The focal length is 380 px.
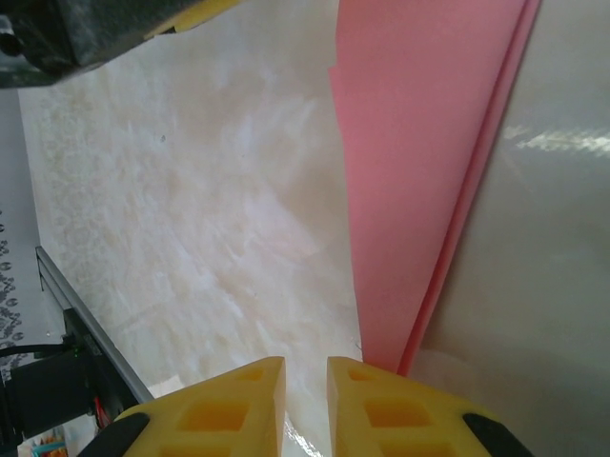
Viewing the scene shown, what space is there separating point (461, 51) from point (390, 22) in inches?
0.75

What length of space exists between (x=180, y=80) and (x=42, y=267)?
20.00 inches

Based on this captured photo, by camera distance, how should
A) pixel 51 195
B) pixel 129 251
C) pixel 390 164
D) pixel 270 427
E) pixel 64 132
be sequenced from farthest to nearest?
pixel 51 195 > pixel 64 132 > pixel 129 251 > pixel 390 164 > pixel 270 427

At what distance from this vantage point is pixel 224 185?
0.477 feet

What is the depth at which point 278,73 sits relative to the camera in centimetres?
11.4

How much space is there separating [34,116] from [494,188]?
0.48 meters

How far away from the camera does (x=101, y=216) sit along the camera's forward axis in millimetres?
276

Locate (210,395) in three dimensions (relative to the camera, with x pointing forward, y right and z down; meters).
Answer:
(0.070, -0.018, 0.031)

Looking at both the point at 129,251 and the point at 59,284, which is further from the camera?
the point at 59,284

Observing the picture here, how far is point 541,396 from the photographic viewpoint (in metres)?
0.07

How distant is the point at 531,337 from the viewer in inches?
2.86

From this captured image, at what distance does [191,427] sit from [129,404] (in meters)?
0.26

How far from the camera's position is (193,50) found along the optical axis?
14.7cm

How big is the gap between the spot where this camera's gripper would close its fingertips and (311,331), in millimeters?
28

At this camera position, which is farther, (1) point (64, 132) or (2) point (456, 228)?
(1) point (64, 132)

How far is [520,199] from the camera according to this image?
7.0cm

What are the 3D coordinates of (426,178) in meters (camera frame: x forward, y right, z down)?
(0.083, 0.027, -0.012)

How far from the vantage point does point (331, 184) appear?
0.344 feet

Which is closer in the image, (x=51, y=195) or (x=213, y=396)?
(x=213, y=396)

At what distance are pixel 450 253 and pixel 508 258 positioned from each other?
1.2cm

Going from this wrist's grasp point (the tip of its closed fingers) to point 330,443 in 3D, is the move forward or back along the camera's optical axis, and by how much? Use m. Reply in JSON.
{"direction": "forward", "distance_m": 0.030}

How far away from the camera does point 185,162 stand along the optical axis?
6.54 inches

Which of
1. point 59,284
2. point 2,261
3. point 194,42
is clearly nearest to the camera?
point 194,42

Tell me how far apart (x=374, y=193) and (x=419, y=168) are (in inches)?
0.54

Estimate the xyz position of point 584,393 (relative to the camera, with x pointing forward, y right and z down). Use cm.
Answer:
(6.7, 5.1, 2.9)

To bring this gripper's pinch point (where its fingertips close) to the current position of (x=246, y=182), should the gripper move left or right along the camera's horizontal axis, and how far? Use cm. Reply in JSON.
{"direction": "left", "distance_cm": 2.2}

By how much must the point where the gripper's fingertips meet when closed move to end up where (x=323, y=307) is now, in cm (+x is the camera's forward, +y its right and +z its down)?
(2.2, 0.5, -1.2)
